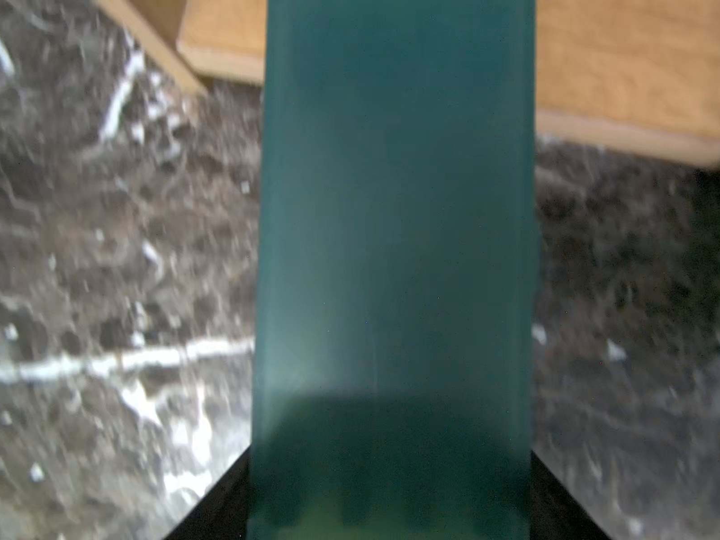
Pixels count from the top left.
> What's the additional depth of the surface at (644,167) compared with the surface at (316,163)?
3.1 centimeters
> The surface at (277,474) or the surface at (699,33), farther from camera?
the surface at (699,33)
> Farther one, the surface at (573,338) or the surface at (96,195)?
the surface at (96,195)
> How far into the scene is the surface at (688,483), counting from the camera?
9.7 centimeters
